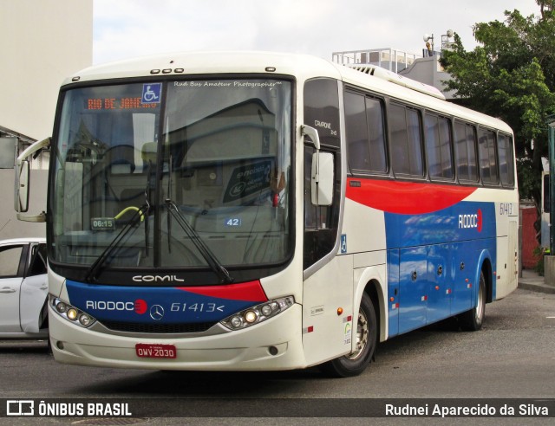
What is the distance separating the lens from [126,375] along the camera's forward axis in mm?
10898

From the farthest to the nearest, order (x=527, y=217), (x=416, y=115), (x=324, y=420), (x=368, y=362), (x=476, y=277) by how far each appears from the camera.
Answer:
(x=527, y=217), (x=476, y=277), (x=416, y=115), (x=368, y=362), (x=324, y=420)

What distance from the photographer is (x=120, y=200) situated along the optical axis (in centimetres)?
876

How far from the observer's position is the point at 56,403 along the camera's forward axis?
8.78m

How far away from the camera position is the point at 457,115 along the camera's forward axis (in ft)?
46.5

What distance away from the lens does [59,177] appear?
9156 mm

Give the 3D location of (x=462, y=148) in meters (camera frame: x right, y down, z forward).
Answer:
(2.74, -0.96, 14.20)

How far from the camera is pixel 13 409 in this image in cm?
850

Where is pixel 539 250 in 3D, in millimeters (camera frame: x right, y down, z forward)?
(8050, 1158, 29438)

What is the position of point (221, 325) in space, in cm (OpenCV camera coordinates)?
(-49, 99, 838)

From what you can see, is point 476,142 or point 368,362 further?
point 476,142

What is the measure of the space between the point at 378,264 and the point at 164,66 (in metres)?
3.38

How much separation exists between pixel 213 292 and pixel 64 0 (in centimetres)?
2292

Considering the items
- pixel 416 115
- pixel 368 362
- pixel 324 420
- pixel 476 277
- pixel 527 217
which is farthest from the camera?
pixel 527 217

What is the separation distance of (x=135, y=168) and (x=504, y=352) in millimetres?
5868

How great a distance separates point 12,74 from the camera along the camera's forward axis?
2416 cm

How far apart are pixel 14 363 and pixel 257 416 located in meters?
5.28

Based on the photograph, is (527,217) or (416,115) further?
(527,217)

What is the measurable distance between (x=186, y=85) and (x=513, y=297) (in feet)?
49.1

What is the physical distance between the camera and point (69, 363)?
8953 mm

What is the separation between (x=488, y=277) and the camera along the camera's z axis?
15.7 m

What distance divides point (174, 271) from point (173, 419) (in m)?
1.31

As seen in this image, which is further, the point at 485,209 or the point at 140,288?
the point at 485,209
